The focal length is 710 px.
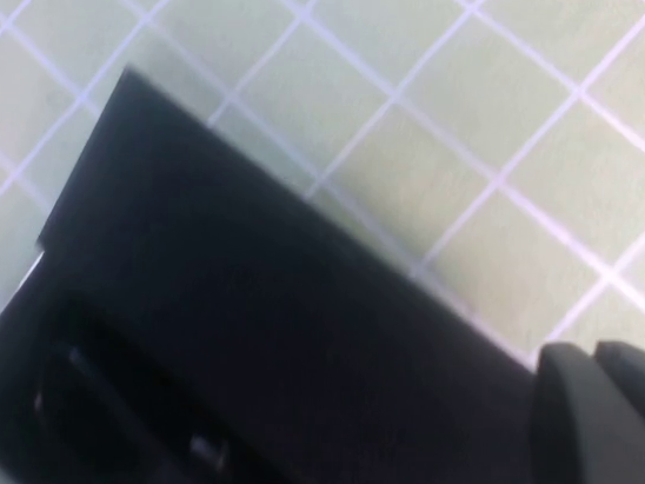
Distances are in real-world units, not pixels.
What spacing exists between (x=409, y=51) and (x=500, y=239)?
74mm

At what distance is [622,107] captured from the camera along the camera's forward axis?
24.7 centimetres

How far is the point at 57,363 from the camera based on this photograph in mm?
237

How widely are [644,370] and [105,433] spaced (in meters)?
0.179

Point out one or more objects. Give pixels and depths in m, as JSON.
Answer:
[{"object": "lid", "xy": [276, 313], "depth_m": 0.207}]

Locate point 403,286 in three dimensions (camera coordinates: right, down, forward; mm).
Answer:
(23, 13, 200)

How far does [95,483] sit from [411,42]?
0.603 ft

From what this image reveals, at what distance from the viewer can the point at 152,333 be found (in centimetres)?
21.9

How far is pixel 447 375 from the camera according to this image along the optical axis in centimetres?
19.3

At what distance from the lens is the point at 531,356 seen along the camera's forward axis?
23.3cm

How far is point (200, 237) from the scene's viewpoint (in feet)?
0.708

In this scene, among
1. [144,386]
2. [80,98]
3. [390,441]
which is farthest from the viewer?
[80,98]

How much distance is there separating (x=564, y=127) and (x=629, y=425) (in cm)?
17.7

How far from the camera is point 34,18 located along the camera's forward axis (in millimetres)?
286

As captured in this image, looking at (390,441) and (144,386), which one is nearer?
(390,441)

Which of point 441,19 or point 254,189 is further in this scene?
point 441,19

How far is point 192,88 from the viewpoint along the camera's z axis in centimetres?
26.9

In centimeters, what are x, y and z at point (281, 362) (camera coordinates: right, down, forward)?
(-1.2, 3.5, 20.6)
